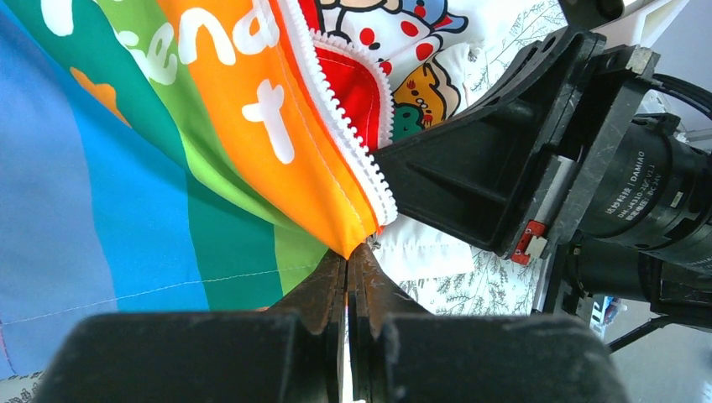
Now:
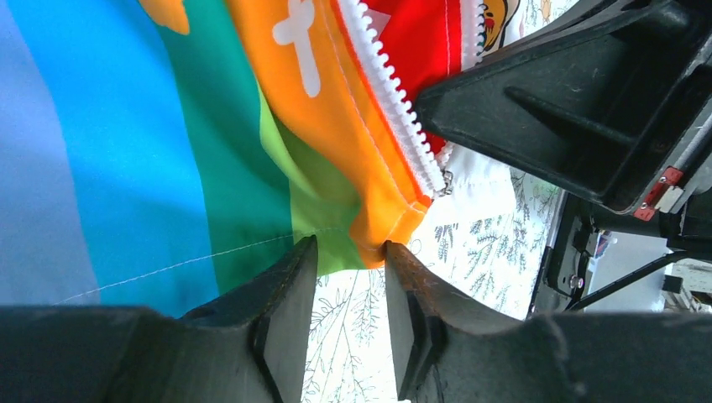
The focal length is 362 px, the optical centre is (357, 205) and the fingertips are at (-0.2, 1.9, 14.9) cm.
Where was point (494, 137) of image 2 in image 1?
[404, 198]
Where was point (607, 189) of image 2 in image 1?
[492, 239]
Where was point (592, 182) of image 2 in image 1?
[484, 234]
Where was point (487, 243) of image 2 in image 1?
[458, 303]
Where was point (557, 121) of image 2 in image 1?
[451, 186]
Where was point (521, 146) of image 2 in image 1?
[428, 205]
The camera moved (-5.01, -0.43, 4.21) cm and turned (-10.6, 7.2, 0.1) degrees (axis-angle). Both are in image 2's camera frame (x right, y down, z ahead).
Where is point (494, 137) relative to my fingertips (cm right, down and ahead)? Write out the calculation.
Match in image 1: (404, 198)
Lens distortion: small
Without the rotation = (404, 198) rotated by (10.6, -7.2, -0.1) degrees = (359, 130)
Disparity in x = 359 − 494 = -135 px
Pixels from centre = 359 − 357 = 2 px
Depth = (focal length × move right − pixels from centre × move ahead) ÷ disparity = (362 × (-5.01) − 2 × 4.21) ÷ (-135) = (-1813.62 − 8.42) ÷ (-135) = -1822.04 ÷ (-135) = 13.5 cm
Right of the camera = (x − centre x) × depth ÷ focal length = (494 − 357) × 13.5 ÷ 362 = 5.1 cm
Down from the camera = (y − centre y) × depth ÷ focal length = (137 − 205) × 13.5 ÷ 362 = -2.5 cm
Offset = (right, down, depth) − fingertips = (5.1, -2.5, 13.5) − (-0.2, 1.9, 14.9) = (5.3, -4.4, -1.4) cm
If I closed now, would that point be between the fingertips? no
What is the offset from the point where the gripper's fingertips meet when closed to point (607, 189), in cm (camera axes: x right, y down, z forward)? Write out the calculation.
Match in image 1: (492, 239)
Lens distortion: small
Without the rotation = (492, 239) rotated by (10.6, -7.2, -0.1) degrees = (442, 172)
Disparity in x = 442 − 607 = -165 px
Pixels from centre = 442 − 357 = 85 px
Depth = (focal length × move right − pixels from centre × move ahead) ÷ disparity = (362 × (-5.01) − 85 × 4.21) ÷ (-165) = (-1813.62 − 357.85) ÷ (-165) = -2171.47 ÷ (-165) = 13.2 cm
Right of the camera = (x − centre x) × depth ÷ focal length = (607 − 357) × 13.2 ÷ 362 = 9.1 cm
Down from the camera = (y − centre y) × depth ÷ focal length = (189 − 205) × 13.2 ÷ 362 = -0.6 cm
Offset = (right, down, depth) − fingertips = (9.1, -0.6, 13.2) − (-0.2, 1.9, 14.9) = (9.3, -2.5, -1.7) cm
If I closed now, would that point be between the fingertips? no
